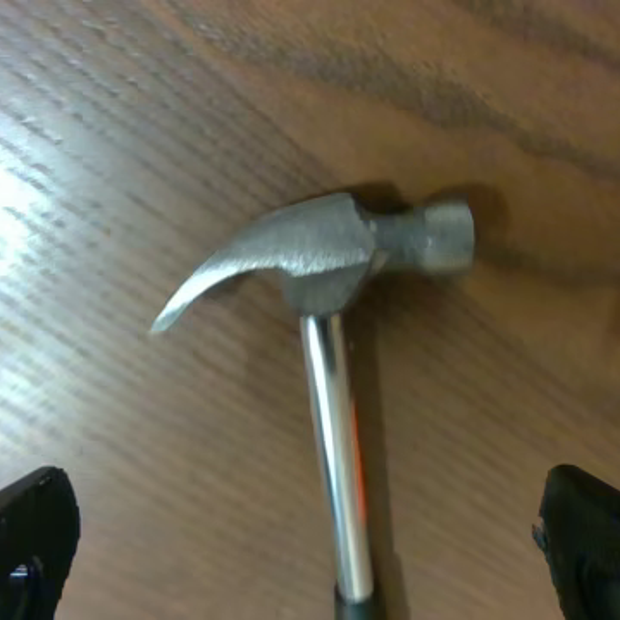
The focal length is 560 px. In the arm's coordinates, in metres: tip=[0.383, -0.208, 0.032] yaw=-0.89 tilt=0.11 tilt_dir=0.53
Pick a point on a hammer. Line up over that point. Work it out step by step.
Hammer: at (331, 243)
Going straight down, the gripper lands at: (295, 392)
Error right in the image ≈ 0.006 m
Error up in the image ≈ 0.040 m
Image right, in the arm's axes = (cos(yaw), sin(yaw)) = (cos(-0.89), sin(-0.89)) = (0.629, -0.777)
Image up, in the arm's axes = (-sin(yaw), cos(yaw)) = (0.777, 0.629)
Move = error right * image right + error up * image up = 0.006 * (0.629, -0.777) + 0.040 * (0.777, 0.629) = (0.035, 0.020) m
Target = tip + move = (0.383, -0.208) + (0.035, 0.020) = (0.418, -0.188) m
Distance to move = sqrt(0.035^2 + 0.020^2) = 0.040 m
Already lined up (within 0.02 m)? 0.040 >= 0.02, so no
